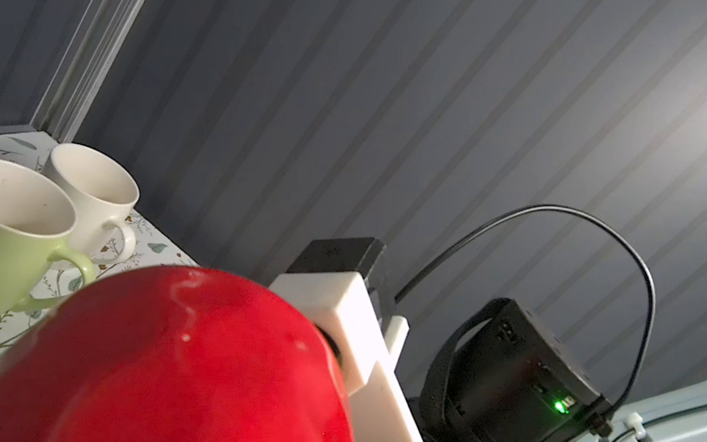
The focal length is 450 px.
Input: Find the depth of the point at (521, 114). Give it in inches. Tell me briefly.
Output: The depth of the point at (521, 114) is 22.9 in.
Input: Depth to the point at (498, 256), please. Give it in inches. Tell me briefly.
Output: The point at (498, 256) is at a depth of 24.5 in.
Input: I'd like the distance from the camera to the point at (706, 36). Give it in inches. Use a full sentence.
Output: The point at (706, 36) lies at roughly 21.2 in from the camera.
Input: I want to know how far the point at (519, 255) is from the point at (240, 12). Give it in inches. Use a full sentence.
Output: The distance separating the point at (519, 255) and the point at (240, 12) is roughly 18.7 in.
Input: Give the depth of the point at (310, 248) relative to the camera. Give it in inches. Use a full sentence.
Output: The camera is separated from the point at (310, 248) by 6.1 in.
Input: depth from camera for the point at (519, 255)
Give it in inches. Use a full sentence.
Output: Judging by eye, the point at (519, 255) is 24.3 in from the camera.
